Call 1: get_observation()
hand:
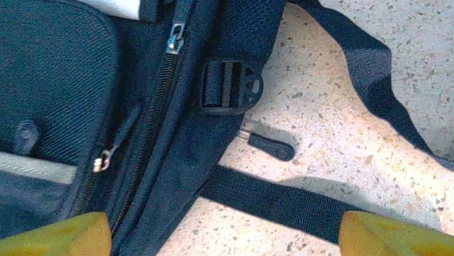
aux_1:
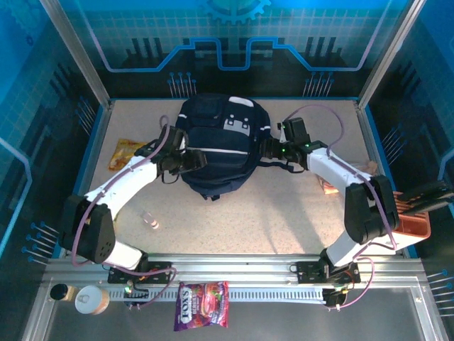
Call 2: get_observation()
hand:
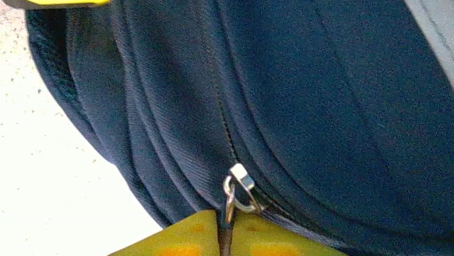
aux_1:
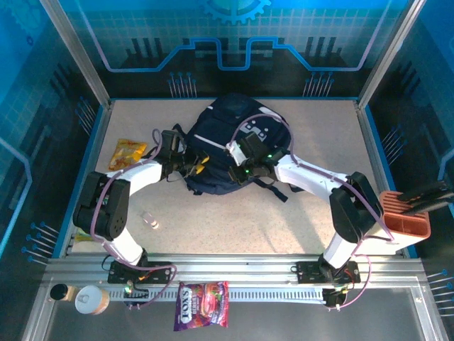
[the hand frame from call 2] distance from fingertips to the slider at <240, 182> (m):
0.019
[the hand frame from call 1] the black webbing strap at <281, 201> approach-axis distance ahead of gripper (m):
0.076
